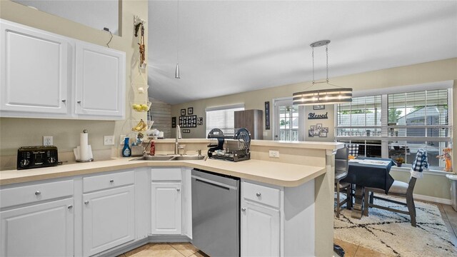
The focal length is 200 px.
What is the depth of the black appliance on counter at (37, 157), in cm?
180.0
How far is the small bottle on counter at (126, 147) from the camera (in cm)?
251.4
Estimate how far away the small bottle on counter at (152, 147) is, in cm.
262.3
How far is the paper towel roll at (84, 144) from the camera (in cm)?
215.2
